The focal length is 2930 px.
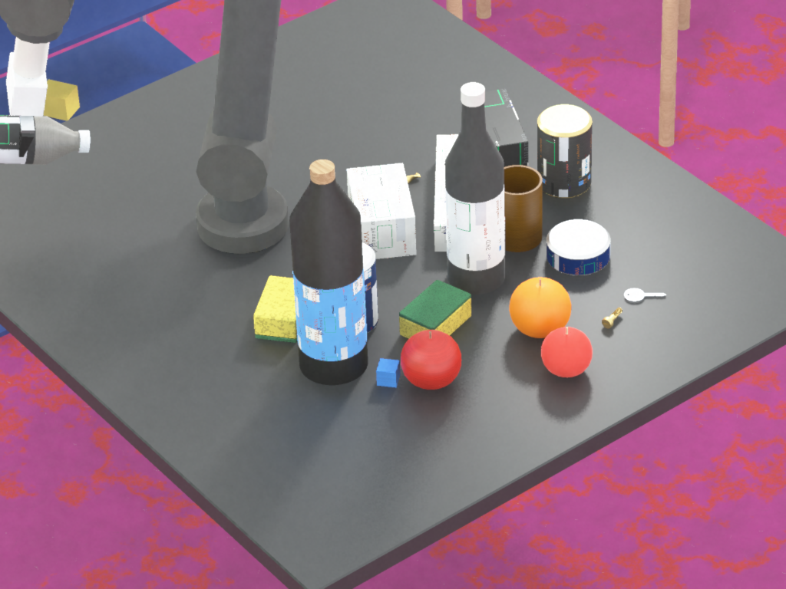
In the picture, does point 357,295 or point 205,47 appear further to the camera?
point 205,47

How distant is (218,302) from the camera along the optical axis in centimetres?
385.6

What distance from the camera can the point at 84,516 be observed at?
14.969 ft

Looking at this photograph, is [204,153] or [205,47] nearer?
[204,153]

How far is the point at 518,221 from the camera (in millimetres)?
3887

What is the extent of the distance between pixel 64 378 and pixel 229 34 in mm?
491

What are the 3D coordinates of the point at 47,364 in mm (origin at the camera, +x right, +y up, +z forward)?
(-447, -91, 3802)

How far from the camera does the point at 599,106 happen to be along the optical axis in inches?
211.77

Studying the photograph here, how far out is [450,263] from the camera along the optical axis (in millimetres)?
3844

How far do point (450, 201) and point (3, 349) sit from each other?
4.401 ft

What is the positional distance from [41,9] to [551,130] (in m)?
0.715

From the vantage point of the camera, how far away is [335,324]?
3.657 metres

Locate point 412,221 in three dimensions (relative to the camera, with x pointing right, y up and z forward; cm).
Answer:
(2.6, 9.7, 388.5)

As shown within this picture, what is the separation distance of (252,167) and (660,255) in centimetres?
55.4

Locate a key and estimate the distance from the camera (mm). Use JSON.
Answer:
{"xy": [639, 295], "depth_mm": 3833}

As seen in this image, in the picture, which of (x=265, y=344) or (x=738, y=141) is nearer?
(x=265, y=344)

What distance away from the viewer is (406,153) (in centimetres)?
410.3

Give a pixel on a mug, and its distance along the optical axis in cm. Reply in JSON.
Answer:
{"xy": [523, 208], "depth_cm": 387.4}

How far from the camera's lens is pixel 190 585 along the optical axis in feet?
14.551
